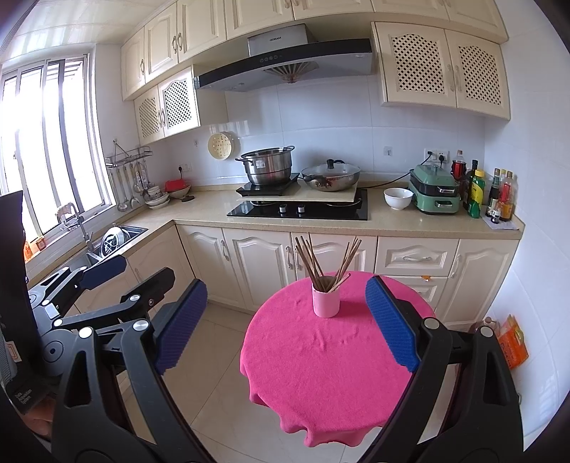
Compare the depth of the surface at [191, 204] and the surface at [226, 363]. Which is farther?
surface at [191, 204]
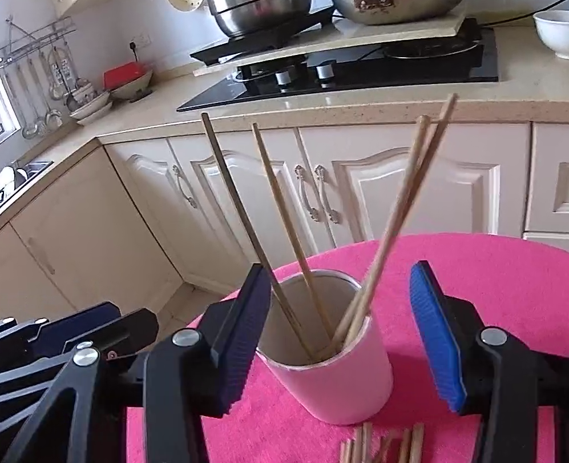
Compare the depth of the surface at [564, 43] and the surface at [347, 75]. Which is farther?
surface at [347, 75]
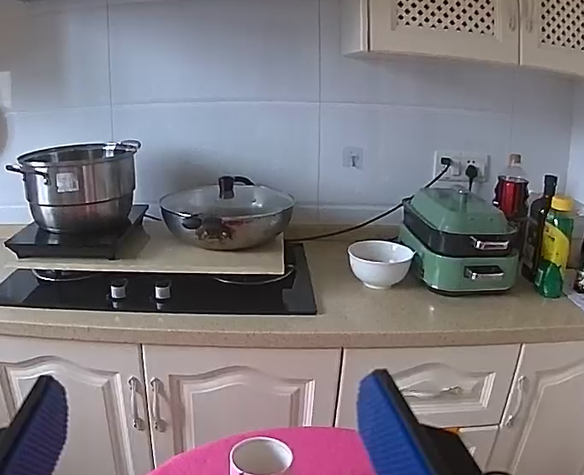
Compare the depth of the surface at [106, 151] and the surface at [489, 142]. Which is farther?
surface at [489, 142]
